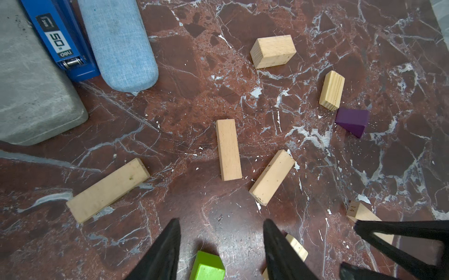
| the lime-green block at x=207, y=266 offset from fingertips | 1.6 cm left, 9.8 cm down, 3.1 cm forward |
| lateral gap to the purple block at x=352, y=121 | 21.7 cm right |
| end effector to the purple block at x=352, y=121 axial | 18.2 cm |
